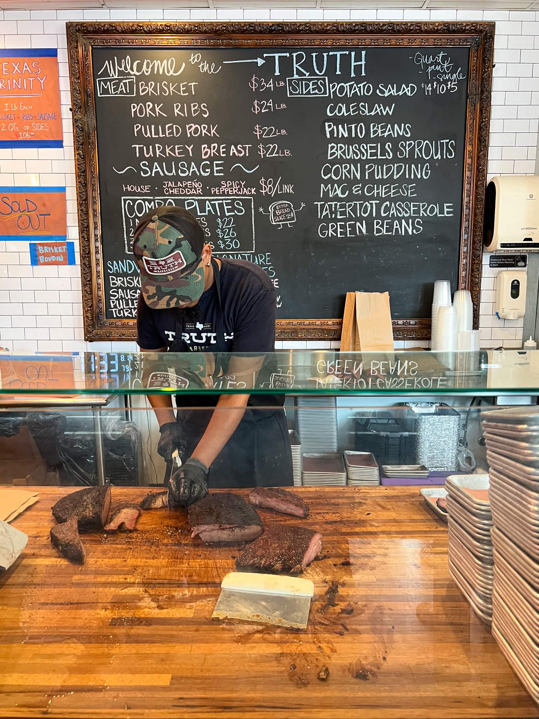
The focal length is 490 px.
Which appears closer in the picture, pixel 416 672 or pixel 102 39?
pixel 416 672

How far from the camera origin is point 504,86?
11.2 ft

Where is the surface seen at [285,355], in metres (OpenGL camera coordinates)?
(0.04, 0.01, -1.37)

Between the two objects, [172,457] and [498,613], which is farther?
[172,457]

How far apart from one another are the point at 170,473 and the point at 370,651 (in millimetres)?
629

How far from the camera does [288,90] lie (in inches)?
133

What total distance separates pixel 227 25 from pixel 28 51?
137 cm

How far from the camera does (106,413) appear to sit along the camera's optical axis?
3.91 ft

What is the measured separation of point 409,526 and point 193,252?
1066 millimetres

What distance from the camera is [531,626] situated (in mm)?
812

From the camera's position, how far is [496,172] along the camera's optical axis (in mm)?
3500

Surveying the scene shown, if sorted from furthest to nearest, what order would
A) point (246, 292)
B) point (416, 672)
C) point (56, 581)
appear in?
1. point (246, 292)
2. point (56, 581)
3. point (416, 672)

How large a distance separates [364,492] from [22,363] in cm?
99

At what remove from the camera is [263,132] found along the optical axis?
135 inches

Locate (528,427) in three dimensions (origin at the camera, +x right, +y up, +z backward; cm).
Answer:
(44, -12, -84)

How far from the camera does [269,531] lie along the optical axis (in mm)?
1169

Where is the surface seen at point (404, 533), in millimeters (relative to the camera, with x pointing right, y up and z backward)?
(313, -405, -1139)

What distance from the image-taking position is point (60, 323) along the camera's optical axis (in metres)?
3.64

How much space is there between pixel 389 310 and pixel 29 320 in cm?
265

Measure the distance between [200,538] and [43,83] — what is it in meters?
3.51

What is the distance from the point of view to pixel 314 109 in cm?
340

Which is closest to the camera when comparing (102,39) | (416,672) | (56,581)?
(416,672)

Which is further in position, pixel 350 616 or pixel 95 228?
pixel 95 228
